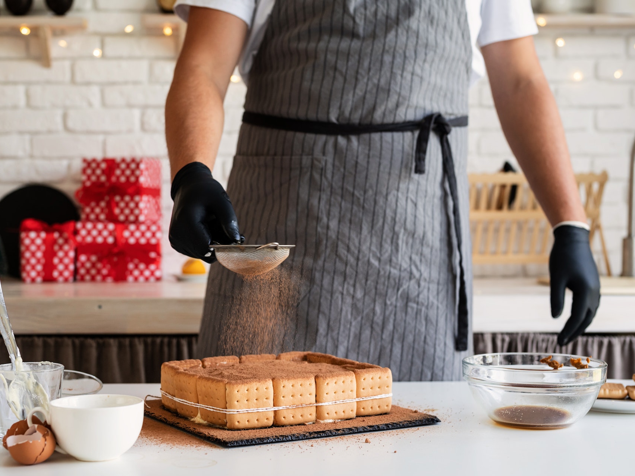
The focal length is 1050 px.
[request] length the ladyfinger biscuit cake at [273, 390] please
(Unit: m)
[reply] 0.247 metres.
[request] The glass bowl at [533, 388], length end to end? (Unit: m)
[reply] 0.143 metres.
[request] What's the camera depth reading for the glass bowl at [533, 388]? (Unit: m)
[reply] 1.114 metres.
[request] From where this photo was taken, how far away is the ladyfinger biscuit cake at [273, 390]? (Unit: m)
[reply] 1.113 metres.
